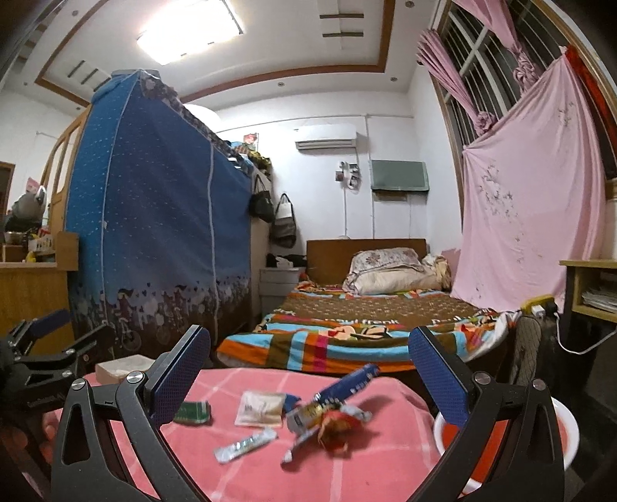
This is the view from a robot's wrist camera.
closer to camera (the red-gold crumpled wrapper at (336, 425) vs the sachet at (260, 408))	The red-gold crumpled wrapper.
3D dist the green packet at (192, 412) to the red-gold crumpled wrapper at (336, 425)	0.188 m.
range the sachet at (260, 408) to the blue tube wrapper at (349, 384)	0.124 m.
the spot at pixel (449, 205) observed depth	1.984 m.
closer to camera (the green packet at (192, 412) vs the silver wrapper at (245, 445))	The silver wrapper.
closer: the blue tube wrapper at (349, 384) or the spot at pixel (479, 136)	The blue tube wrapper at (349, 384).
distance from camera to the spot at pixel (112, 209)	0.680 m.
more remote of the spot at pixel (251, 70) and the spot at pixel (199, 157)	The spot at pixel (251, 70).
